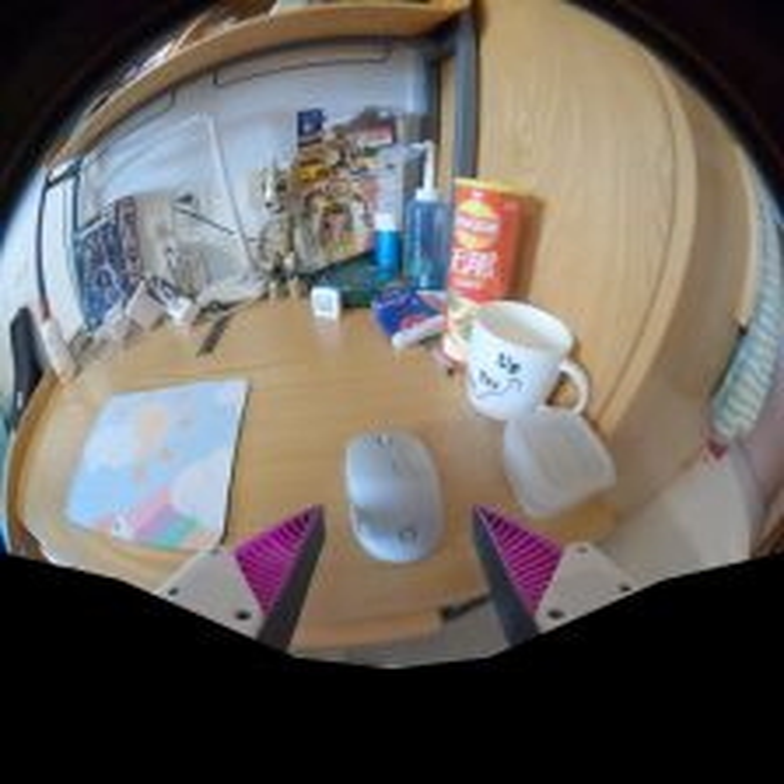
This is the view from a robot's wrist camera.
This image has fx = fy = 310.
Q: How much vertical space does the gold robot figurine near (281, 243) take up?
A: I'd say 22.9 cm.
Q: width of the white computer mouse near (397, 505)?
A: Probably around 6.1 cm.
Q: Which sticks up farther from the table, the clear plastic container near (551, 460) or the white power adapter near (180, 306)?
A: The white power adapter is taller.
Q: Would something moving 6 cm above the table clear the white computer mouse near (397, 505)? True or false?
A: True.
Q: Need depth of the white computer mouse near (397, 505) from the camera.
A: Somewhere near 18.7 cm.
